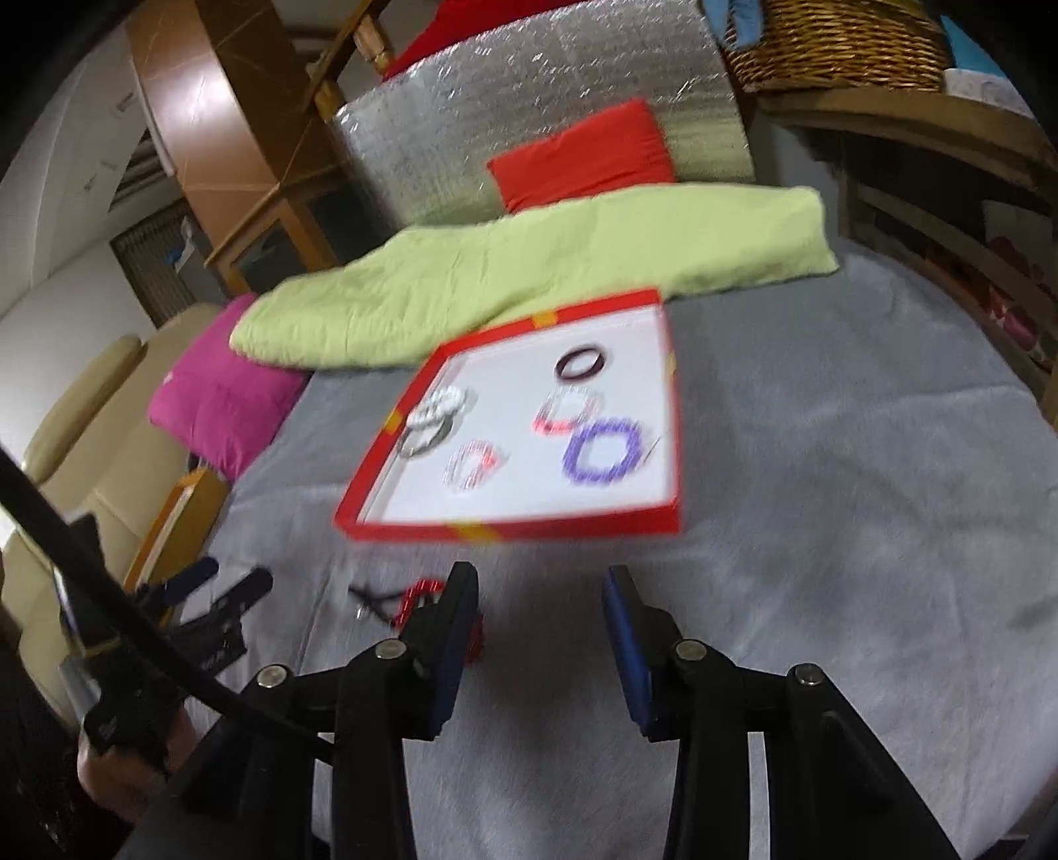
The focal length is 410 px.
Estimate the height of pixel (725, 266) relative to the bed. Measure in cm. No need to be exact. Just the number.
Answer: 4
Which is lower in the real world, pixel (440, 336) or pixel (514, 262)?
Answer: pixel (440, 336)
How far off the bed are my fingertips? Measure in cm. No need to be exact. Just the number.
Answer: 9
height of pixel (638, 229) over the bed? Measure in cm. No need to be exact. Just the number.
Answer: 7
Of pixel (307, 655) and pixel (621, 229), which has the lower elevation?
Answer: pixel (307, 655)
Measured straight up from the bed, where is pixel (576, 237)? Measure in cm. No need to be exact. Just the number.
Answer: 8
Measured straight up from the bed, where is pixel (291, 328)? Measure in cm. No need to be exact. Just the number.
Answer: 13
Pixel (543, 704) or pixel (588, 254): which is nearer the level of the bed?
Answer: pixel (543, 704)
